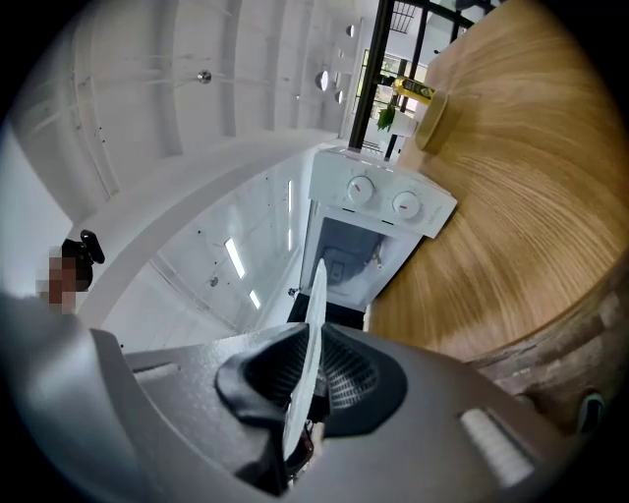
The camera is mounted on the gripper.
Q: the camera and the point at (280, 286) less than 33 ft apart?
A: yes
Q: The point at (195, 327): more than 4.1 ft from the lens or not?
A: yes
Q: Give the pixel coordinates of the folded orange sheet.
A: I can't see the folded orange sheet here.
